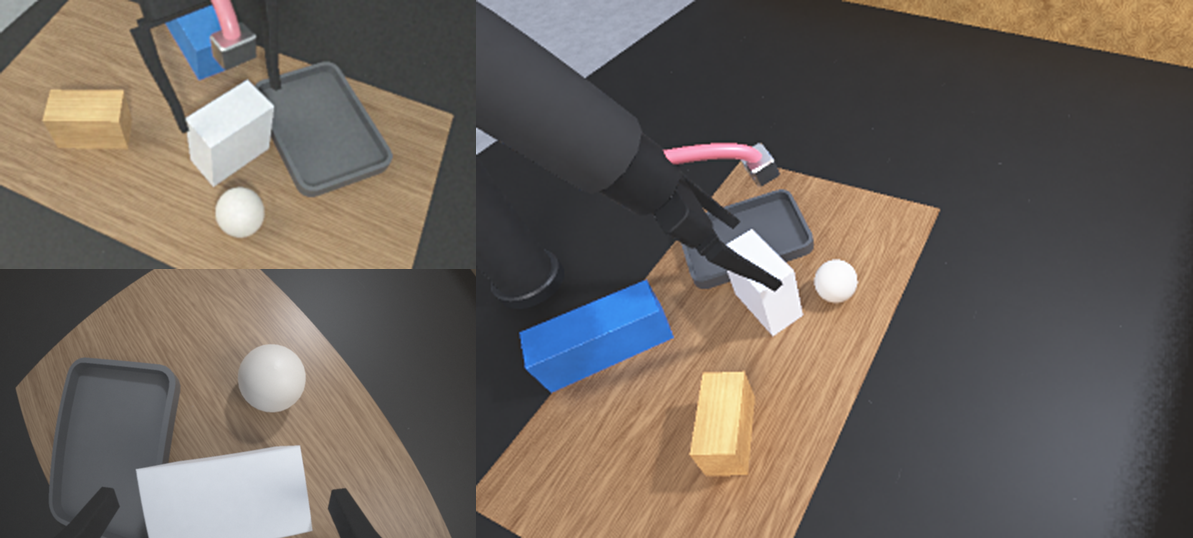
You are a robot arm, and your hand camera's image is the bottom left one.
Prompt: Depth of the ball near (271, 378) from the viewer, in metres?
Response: 0.167 m

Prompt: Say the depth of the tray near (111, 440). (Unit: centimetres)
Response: 21.2 cm

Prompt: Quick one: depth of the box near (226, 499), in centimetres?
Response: 11.5 cm

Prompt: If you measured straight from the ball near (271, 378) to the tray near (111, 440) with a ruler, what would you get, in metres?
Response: 0.160 m

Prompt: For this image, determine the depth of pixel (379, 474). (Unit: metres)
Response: 0.203 m

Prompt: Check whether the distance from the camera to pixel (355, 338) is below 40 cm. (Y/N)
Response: Y

